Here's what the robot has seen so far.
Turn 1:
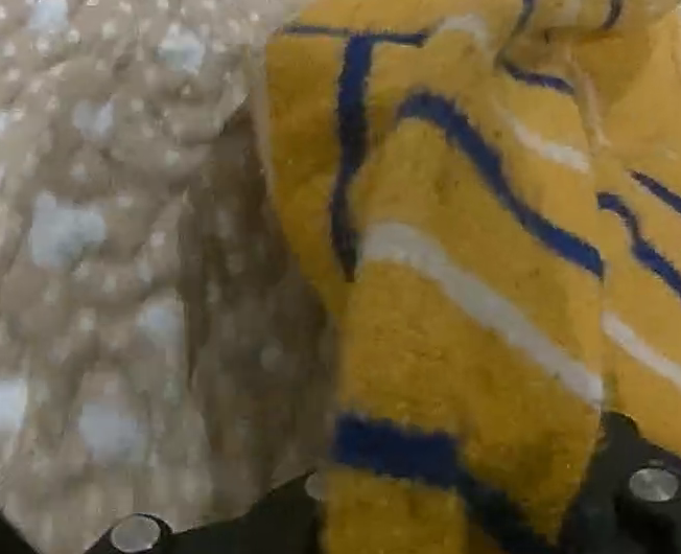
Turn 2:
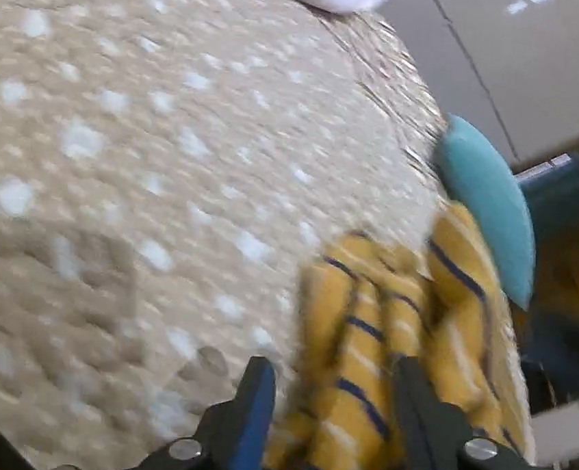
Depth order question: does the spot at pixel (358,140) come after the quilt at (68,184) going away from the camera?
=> Yes.
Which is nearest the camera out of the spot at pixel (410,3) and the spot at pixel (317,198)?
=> The spot at pixel (317,198).
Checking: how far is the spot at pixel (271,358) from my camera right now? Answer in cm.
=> 17.7 cm.
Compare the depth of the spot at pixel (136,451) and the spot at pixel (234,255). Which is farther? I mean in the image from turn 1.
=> The spot at pixel (234,255).
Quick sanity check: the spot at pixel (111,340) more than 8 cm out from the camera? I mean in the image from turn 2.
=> Yes.
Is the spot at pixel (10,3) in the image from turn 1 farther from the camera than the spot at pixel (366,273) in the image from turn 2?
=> No.
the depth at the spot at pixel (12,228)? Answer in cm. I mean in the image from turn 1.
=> 12.8 cm.
